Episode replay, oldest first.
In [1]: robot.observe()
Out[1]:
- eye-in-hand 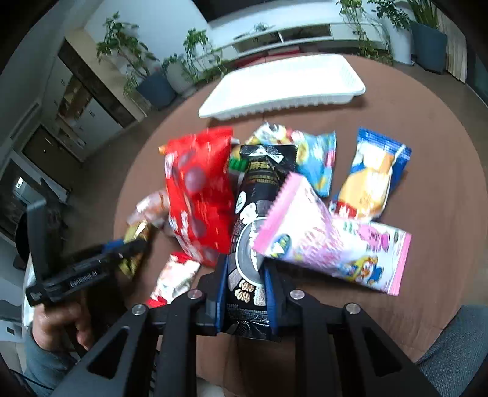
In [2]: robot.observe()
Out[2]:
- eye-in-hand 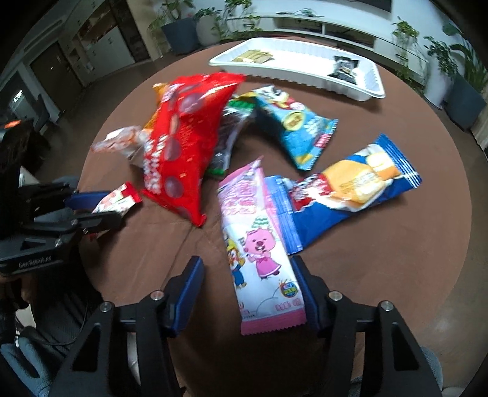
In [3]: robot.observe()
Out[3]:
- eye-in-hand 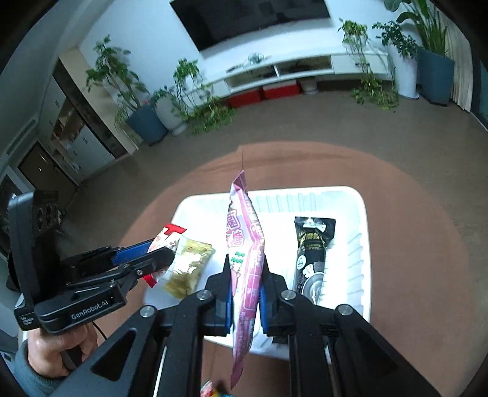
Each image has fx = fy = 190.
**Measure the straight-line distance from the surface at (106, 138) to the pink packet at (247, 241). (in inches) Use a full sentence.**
In the real scene, the surface at (106, 138) and the pink packet at (247, 241) are separated by 138.3 inches, point to point.

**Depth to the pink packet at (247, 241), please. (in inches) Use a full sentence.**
The pink packet at (247, 241) sits 3.8 inches from the camera.

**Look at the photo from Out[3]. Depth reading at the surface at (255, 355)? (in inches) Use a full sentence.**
The depth at the surface at (255, 355) is 6.3 inches.

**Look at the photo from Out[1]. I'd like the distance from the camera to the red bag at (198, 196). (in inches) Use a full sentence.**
The estimated depth of the red bag at (198, 196) from the camera is 5.2 inches.

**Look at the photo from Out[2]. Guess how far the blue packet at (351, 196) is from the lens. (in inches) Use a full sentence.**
Looking through the camera, the blue packet at (351, 196) is about 4.6 inches away.

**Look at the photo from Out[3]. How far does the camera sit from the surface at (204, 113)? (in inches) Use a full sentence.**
The depth of the surface at (204, 113) is 75.3 inches.

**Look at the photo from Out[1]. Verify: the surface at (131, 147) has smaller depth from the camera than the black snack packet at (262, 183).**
No

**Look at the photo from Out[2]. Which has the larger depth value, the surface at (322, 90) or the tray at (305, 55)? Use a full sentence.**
Comparing how far the surface at (322, 90) and the tray at (305, 55) are from the camera, the farther is the tray at (305, 55).

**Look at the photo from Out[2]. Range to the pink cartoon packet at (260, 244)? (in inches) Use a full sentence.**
By my estimate, the pink cartoon packet at (260, 244) is 4.0 inches from the camera.

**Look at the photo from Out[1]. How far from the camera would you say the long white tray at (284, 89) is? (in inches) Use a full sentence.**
In camera coordinates, the long white tray at (284, 89) has a depth of 11.3 inches.

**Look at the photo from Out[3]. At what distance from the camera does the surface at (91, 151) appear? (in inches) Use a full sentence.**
Relative to the camera, the surface at (91, 151) sits at a depth of 102.0 inches.

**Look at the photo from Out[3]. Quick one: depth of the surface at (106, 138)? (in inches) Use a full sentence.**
The estimated depth of the surface at (106, 138) from the camera is 92.8 inches.

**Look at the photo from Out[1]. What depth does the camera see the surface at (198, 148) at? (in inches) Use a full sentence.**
The z-distance from the camera to the surface at (198, 148) is 5.2 inches.

